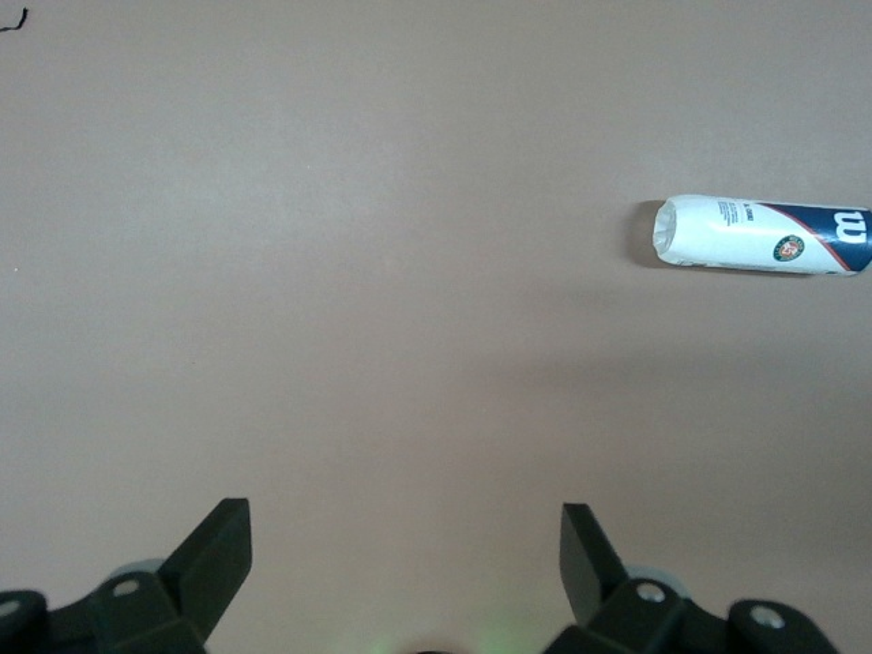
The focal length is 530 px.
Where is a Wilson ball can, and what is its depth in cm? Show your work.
Location: (762, 236)
Endpoints: (760, 270), (765, 203)
Size in the image = sqrt((765 - 760)**2 + (270 - 203)**2) = 67 px
Real size ~ 6.9 cm
Depth = focal length * real size / size in the image = 530 * 6.9 / 67 = 54.6 cm
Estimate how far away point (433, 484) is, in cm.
66.7
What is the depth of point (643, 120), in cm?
58.9
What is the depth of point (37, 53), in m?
0.581
